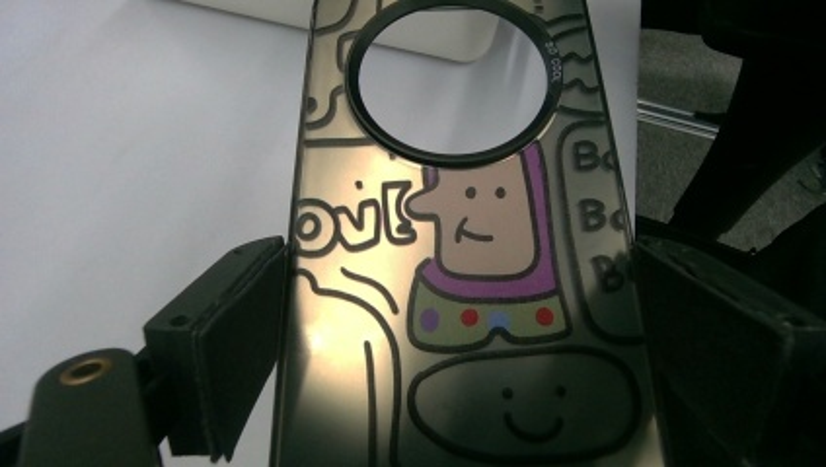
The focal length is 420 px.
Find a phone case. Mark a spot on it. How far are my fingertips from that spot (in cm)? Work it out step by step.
Where the fingertips would meet: pixel (449, 261), depth: about 11.4 cm
Phone case: pixel (462, 360), depth: about 7.9 cm
Ahead = object depth - fingertip depth = 7.9 - 11.4 = -3.5 cm
Right of the fingertips: about 0.0 cm
Down from the fingertips: about 1.6 cm
Distance = sqrt(ahead^2 + right^2 + down^2) = sqrt((-3.5)^2 + 0.0^2 + 1.6^2) = 3.8 cm
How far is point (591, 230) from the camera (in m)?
0.087
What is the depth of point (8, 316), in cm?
18.5
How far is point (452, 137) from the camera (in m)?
0.256
